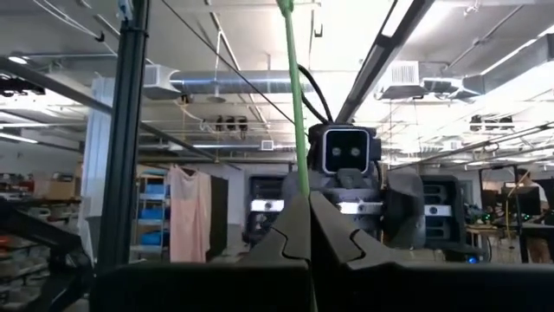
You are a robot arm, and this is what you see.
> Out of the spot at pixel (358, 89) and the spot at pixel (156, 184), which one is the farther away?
the spot at pixel (156, 184)
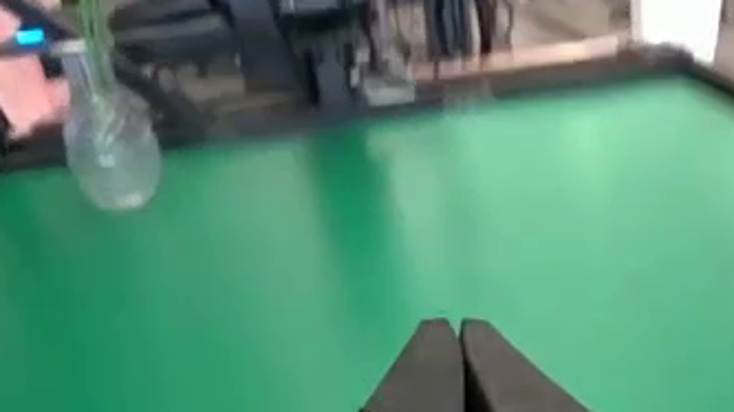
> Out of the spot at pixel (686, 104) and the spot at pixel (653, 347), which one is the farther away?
the spot at pixel (686, 104)
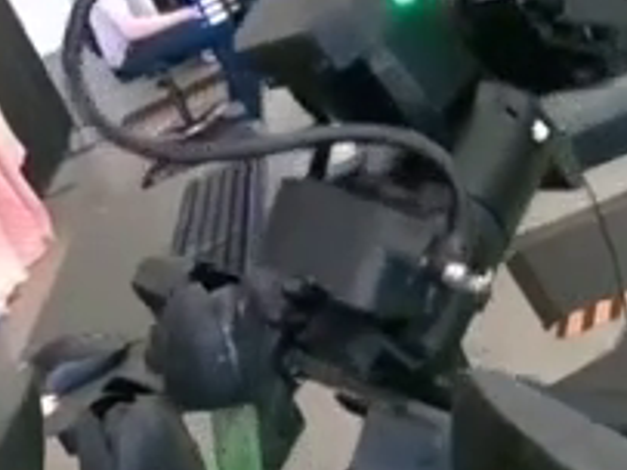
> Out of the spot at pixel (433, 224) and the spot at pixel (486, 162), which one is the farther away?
the spot at pixel (486, 162)
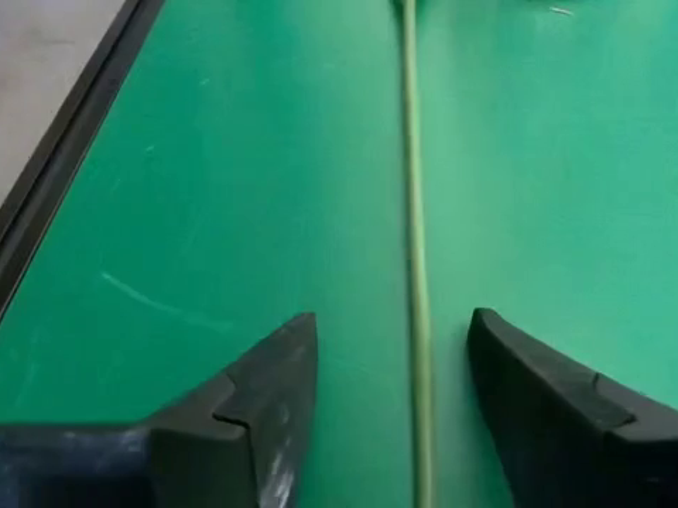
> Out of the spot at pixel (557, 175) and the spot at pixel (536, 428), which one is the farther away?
the spot at pixel (557, 175)
